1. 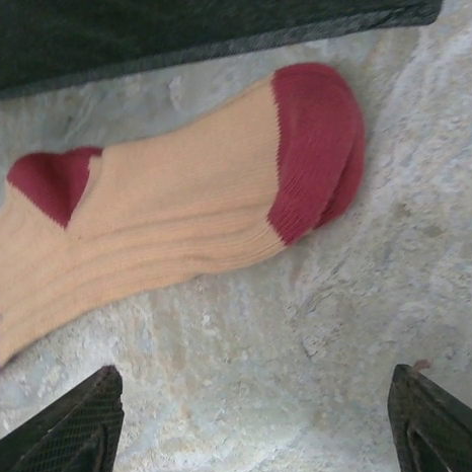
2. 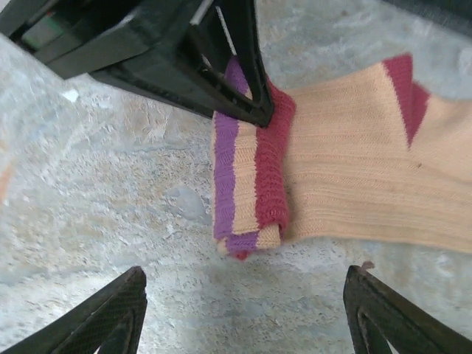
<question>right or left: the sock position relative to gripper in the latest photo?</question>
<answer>right</answer>
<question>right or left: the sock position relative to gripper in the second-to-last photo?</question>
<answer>left</answer>
